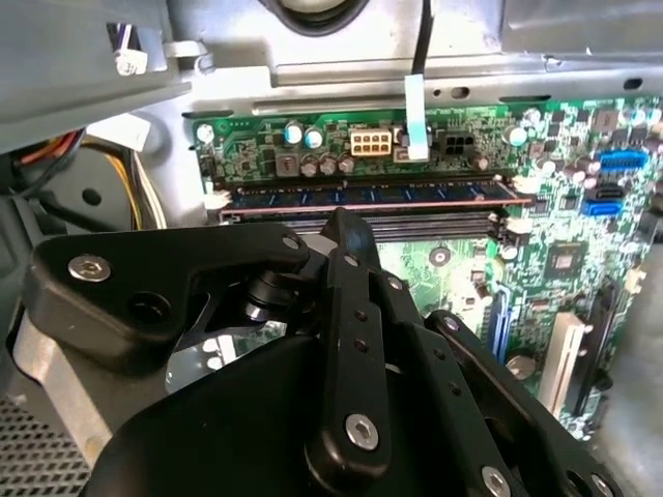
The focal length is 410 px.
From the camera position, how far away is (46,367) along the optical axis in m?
0.066

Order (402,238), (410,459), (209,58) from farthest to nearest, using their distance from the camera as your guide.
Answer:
(402,238) → (209,58) → (410,459)

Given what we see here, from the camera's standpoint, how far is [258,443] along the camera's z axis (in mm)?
61

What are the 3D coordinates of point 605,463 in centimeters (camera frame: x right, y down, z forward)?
(19.8, 15.6, 29.2)

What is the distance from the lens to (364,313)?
0.094m

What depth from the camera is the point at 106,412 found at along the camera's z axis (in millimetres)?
60

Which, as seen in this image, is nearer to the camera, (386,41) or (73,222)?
(386,41)

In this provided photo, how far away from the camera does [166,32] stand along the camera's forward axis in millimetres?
176

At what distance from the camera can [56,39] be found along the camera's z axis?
105 millimetres

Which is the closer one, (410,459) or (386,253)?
(410,459)

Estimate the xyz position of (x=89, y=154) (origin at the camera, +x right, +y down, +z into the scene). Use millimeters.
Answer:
(-125, -48, 211)

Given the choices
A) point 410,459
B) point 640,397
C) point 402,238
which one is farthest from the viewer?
point 640,397

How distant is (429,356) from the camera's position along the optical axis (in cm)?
8.8

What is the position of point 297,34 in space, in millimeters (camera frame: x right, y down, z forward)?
(-15, -101, 193)

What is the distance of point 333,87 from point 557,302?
0.182m

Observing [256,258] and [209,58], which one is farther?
[209,58]

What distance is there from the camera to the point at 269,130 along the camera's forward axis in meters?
0.198

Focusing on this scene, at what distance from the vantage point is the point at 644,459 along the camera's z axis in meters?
0.253

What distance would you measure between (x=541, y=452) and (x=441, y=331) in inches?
1.50

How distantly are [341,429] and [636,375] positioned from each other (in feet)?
0.901

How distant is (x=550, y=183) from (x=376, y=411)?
190mm

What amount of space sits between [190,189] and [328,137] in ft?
0.266

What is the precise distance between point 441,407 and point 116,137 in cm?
16.7
